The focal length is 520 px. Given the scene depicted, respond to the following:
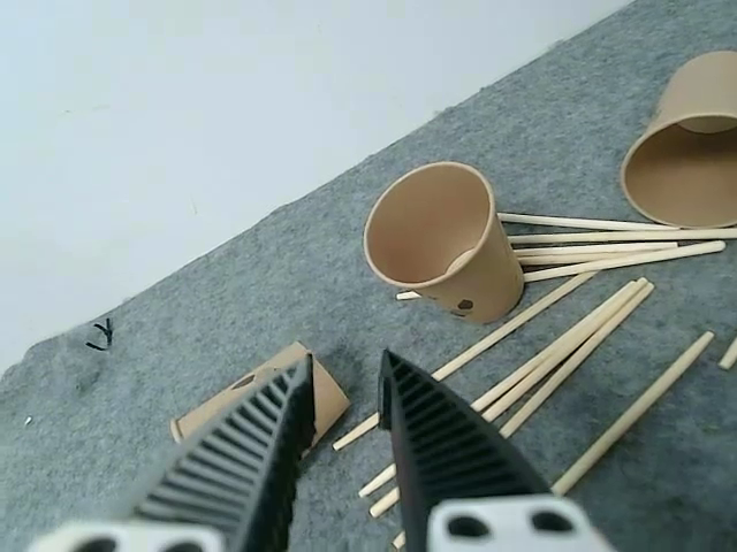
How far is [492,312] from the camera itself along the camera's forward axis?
285 millimetres

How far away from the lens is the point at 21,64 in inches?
14.22

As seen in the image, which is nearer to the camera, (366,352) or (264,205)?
(366,352)

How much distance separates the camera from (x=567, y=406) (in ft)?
0.83

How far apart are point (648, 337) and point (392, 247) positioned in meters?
0.14

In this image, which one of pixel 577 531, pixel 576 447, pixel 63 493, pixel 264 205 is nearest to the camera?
pixel 577 531

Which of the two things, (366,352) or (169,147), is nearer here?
(366,352)

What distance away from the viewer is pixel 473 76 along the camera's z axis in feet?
1.44

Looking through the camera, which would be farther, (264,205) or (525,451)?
(264,205)

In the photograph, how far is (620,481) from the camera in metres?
0.23

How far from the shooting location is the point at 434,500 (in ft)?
0.27

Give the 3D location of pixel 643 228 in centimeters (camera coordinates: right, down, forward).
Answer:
(16.0, -2.4, 29.6)

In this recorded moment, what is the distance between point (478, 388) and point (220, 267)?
0.23 m

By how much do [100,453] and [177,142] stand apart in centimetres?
24.0

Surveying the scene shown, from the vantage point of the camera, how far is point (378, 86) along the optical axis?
0.43 metres

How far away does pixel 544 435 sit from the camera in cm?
24.7

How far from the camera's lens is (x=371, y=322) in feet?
1.06

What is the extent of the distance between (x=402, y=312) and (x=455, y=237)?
0.06 m

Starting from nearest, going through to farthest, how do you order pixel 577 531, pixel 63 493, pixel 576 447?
pixel 577 531 < pixel 576 447 < pixel 63 493

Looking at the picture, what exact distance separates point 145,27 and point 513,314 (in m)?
0.31

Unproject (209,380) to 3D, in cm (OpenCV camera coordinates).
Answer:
(-9.8, 7.2, 34.6)

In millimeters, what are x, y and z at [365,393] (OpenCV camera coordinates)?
(5, 70, 296)

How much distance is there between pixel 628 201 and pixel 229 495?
11.88 inches
